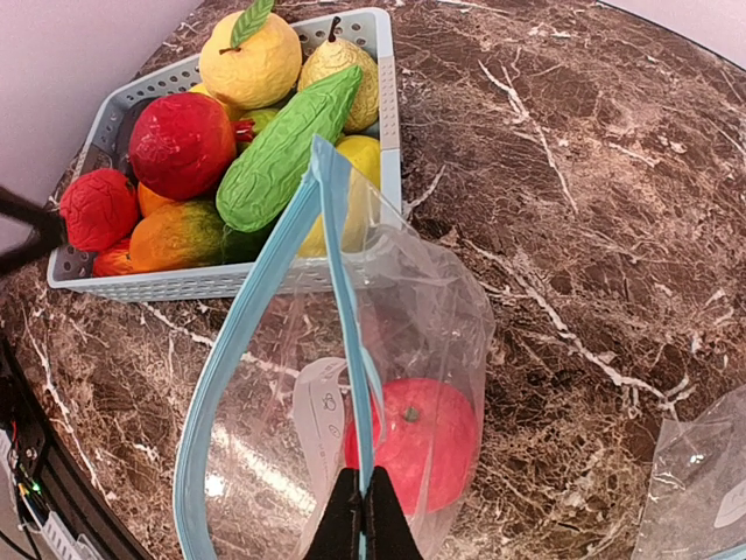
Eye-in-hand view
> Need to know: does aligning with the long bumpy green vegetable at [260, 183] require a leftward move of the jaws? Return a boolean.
True
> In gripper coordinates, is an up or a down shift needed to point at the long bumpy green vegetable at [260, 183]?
Move the gripper up.
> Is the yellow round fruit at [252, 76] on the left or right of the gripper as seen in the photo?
It's left for the yellow round fruit at [252, 76].
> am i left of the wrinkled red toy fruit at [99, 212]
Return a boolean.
False
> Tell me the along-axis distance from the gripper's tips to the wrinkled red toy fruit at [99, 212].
18.9 centimeters ahead.
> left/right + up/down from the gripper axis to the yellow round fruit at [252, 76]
Shift 7.5 centimeters left and 10.8 centimeters up.
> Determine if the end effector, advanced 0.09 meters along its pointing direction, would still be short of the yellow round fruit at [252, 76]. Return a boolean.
True
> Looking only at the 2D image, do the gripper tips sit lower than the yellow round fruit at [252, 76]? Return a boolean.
True.
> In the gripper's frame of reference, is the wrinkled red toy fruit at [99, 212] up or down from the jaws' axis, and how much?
It's 2.4 centimeters up.
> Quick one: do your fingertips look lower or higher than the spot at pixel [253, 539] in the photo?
In the photo, the fingertips appear higher than the spot at pixel [253, 539].
